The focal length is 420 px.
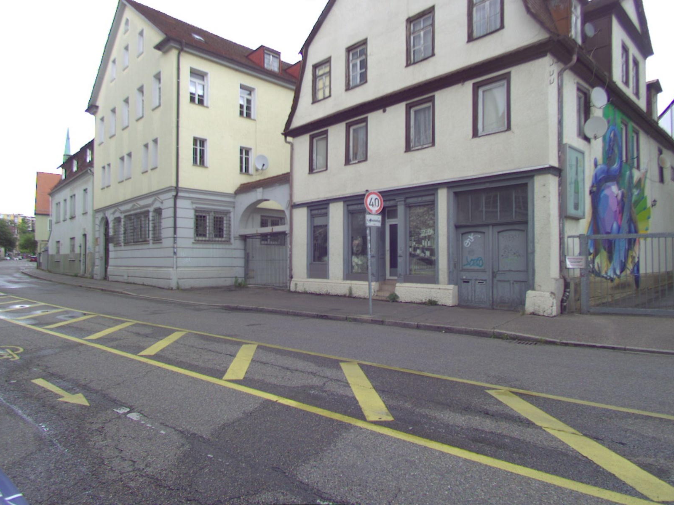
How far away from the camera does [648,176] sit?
17.6 m

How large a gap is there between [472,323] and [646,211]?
1240 centimetres

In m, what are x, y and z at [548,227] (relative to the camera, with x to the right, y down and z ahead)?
(5.26, -0.60, 10.83)

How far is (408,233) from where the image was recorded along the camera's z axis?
13.9 meters

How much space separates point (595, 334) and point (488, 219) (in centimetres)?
668

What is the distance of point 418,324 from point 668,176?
18.1 metres

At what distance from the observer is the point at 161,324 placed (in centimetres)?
936

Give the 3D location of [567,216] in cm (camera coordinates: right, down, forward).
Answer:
(608, -91, 1149)

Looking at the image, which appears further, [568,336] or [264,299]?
[264,299]

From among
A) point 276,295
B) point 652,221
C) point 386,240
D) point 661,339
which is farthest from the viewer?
point 652,221

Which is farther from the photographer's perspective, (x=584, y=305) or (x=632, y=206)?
(x=632, y=206)

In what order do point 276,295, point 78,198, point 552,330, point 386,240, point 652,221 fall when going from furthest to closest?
point 78,198 > point 652,221 > point 276,295 > point 386,240 > point 552,330

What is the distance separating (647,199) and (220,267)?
18.4 metres

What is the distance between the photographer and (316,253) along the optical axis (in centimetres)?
1678

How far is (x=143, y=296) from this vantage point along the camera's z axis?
17.0 meters

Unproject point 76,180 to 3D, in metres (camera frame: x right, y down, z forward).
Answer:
(-19.09, -5.10, 29.69)

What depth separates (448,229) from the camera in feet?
41.7

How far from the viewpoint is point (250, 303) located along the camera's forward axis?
1410cm

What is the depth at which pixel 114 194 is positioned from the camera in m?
23.7

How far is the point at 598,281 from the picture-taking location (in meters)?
12.8

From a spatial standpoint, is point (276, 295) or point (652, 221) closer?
point (276, 295)

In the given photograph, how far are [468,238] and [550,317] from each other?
10.2ft

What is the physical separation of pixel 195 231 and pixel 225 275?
252cm
